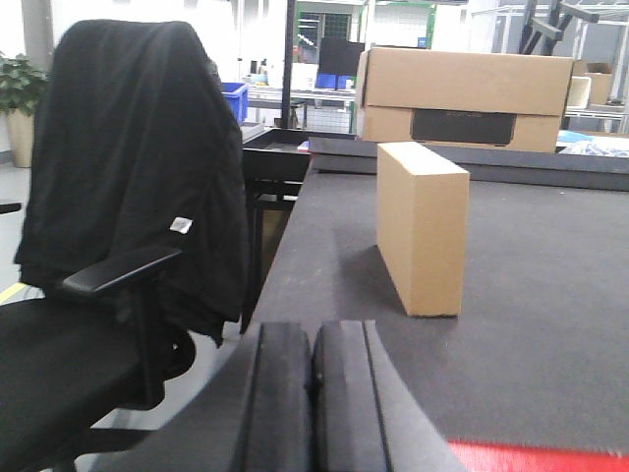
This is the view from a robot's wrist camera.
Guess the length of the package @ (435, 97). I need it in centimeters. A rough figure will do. 45
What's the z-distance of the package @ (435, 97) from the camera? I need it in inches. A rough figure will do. 42
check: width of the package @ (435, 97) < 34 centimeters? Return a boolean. True
